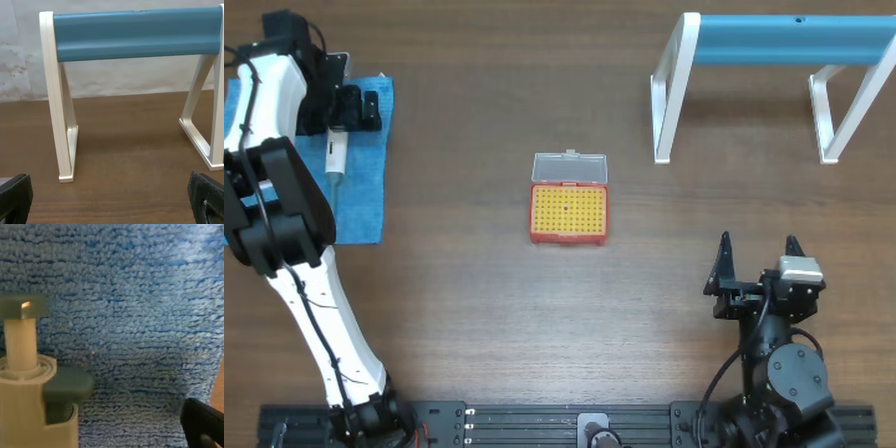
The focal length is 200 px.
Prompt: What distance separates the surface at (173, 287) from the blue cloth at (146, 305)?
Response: About 1.3 cm

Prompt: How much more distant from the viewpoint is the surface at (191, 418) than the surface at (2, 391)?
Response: About 2.4 cm

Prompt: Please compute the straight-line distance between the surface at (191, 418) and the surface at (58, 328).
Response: About 6.7 cm

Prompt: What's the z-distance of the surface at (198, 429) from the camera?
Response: About 8.3 cm

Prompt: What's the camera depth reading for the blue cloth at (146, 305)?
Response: About 8.9 cm

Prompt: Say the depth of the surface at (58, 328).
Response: About 8.4 cm

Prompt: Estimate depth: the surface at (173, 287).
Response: About 8.9 cm

